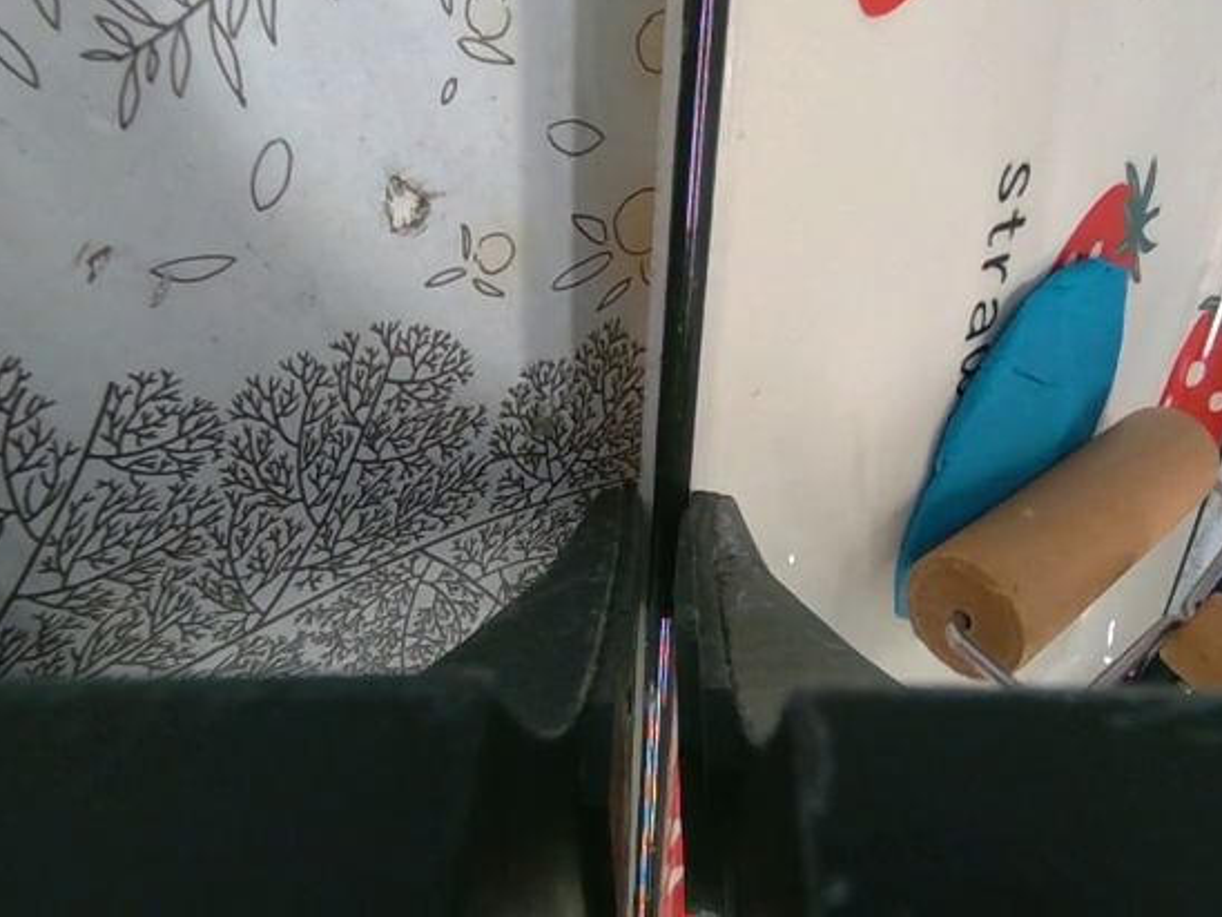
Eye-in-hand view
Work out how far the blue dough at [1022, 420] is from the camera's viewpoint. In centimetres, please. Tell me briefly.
The distance between the lens and the blue dough at [1022, 420] is 23.0cm.
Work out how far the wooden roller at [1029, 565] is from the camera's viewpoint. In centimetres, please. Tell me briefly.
The distance between the lens and the wooden roller at [1029, 565] is 20.8cm.
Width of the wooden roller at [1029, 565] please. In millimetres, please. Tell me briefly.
Measured across, the wooden roller at [1029, 565] comes to 29mm.
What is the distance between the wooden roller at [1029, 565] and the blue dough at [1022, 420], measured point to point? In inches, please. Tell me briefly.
The 3D distance between the wooden roller at [1029, 565] and the blue dough at [1022, 420] comes to 1.5in.
